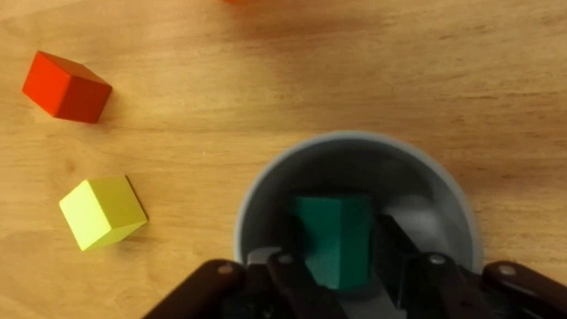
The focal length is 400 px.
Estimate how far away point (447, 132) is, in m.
0.186
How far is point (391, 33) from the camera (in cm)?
19.3
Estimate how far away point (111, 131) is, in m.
0.262
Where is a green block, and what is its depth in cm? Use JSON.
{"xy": [331, 238], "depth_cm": 15.6}
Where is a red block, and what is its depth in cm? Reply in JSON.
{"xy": [66, 87], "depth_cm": 23.2}
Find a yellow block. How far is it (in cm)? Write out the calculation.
Location: (104, 213)
Edges: (69, 226), (135, 194)
Span in the image = sqrt((135 - 69)^2 + (226 - 194)^2) = 73 px
True span: about 4.2 cm
Depth = focal length * true span / span in the image = 400 * 4.2 / 73 = 23.0 cm
